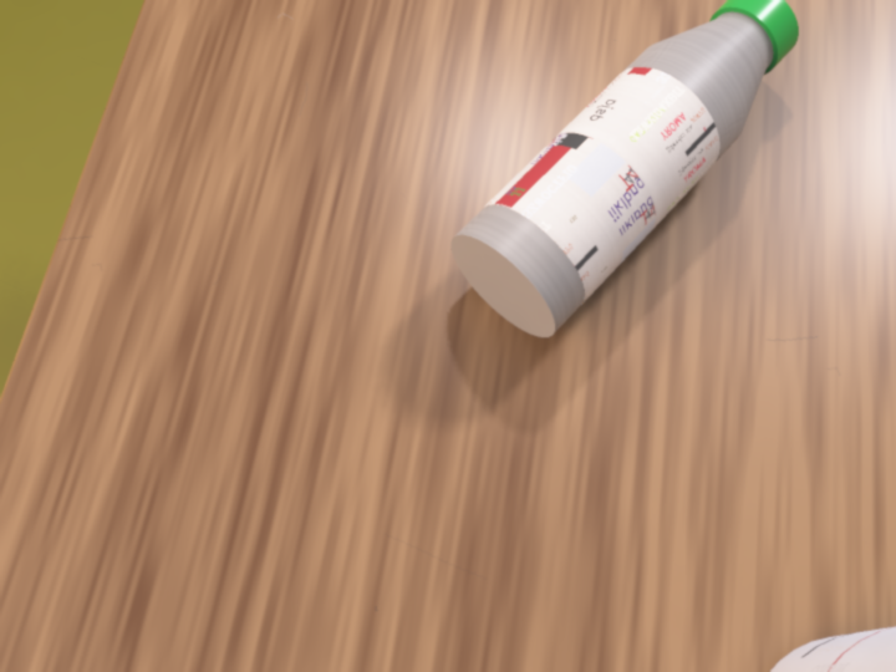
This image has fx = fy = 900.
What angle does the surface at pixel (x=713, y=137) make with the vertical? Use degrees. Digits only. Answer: 31
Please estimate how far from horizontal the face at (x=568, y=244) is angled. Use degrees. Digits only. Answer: 30
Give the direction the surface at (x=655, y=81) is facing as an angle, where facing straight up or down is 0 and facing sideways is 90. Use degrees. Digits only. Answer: 15
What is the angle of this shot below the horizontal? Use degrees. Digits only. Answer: 68
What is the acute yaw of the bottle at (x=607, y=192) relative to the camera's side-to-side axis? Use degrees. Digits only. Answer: 47
